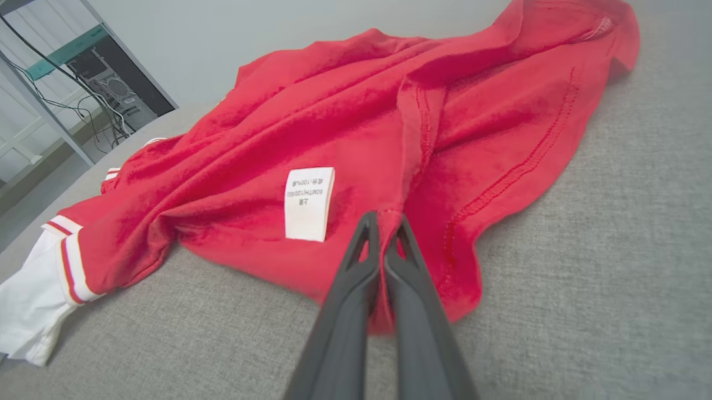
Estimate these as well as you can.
Query: Can u tell how long the label at pixel (310,183) is
I need it in inches. Tell me briefly.
Result: around 1.4 inches
Query: Taking depth into account, what's the distance between the label at pixel (310,183) and the garment at pixel (440,119), in inches? Tell me briefly.
Result: I get 3.3 inches.
